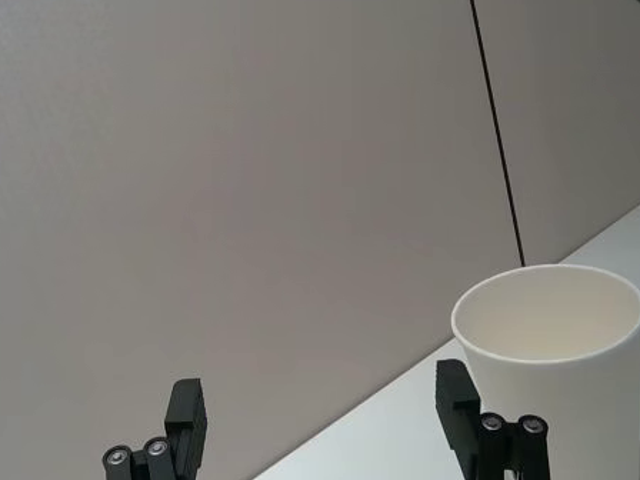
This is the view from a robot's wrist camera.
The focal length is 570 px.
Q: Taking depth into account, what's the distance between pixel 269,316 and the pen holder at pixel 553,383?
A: roughly 185 mm
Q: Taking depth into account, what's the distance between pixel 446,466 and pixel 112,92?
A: roughly 297 mm
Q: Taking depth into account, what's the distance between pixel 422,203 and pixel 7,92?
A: roughly 288 mm
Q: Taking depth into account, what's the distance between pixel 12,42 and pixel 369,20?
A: roughly 225 mm
